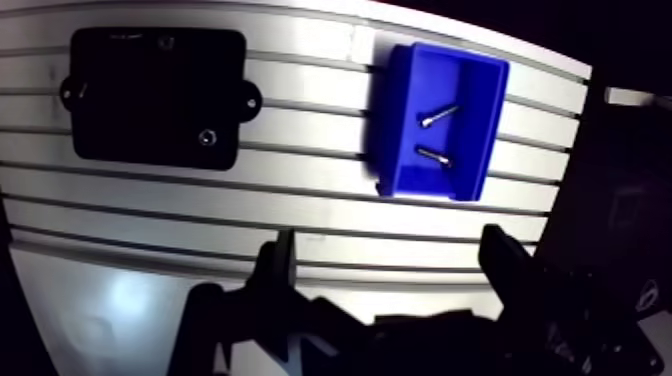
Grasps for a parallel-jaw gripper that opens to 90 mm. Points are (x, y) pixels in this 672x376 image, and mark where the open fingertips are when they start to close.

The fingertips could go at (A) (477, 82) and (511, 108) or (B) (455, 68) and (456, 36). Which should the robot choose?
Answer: B

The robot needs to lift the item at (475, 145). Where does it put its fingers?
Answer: [[373, 97], [422, 104]]

